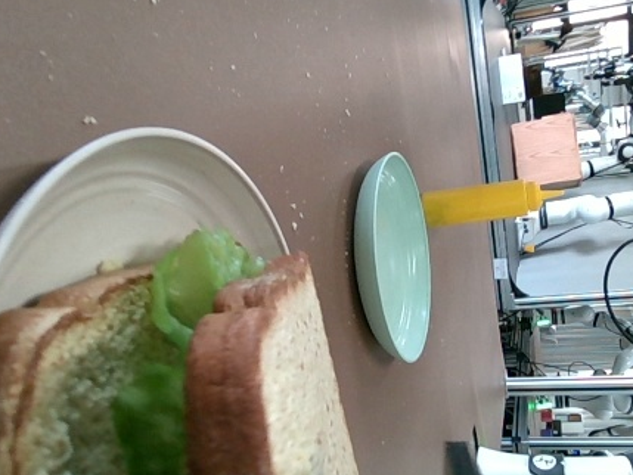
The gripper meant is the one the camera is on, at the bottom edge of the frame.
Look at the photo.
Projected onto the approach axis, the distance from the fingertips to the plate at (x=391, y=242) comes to 41.5cm.
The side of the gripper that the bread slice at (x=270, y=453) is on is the left.
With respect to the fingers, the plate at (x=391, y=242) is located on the right.
